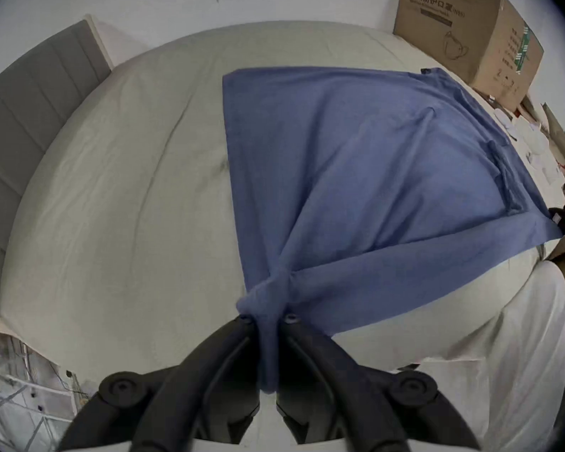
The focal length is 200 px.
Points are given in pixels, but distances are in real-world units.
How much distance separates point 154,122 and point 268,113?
0.185 metres

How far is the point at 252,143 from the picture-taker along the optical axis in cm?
21.7

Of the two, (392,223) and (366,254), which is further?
(392,223)

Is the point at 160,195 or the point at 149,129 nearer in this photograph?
the point at 160,195

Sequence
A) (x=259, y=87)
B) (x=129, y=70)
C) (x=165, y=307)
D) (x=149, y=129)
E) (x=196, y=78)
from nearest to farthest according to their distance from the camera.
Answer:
(x=165, y=307) < (x=149, y=129) < (x=259, y=87) < (x=196, y=78) < (x=129, y=70)

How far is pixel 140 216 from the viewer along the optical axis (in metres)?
0.178

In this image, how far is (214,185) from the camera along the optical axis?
0.635 feet

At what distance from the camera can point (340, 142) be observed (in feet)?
0.700

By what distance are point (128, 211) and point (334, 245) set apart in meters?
0.216

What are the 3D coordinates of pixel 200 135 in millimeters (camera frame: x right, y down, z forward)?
(-104, -117, 228)

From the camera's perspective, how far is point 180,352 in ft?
0.421

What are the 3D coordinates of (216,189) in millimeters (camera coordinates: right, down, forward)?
(-66, -36, 191)

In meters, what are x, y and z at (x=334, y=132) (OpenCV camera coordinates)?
(0.064, -0.112, 0.223)

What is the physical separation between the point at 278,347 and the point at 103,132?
452 mm

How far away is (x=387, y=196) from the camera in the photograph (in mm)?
181

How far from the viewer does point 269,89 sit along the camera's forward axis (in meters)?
0.273

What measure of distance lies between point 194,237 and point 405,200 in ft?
0.680

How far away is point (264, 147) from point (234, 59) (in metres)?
0.333

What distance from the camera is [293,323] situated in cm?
8.8

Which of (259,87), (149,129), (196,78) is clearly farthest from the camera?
(196,78)

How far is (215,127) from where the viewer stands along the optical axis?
0.234 metres

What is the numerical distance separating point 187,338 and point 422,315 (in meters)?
0.202
